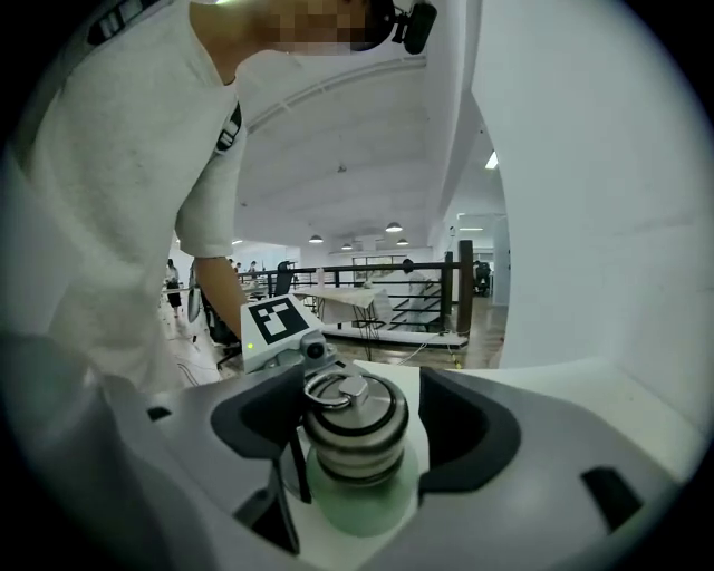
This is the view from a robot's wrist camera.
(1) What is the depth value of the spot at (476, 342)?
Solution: 1.94 metres
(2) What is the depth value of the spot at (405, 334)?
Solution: 2.18 metres
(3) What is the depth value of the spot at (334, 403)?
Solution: 0.07 metres
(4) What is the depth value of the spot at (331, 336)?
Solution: 2.43 metres
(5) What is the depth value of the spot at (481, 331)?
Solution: 2.25 metres
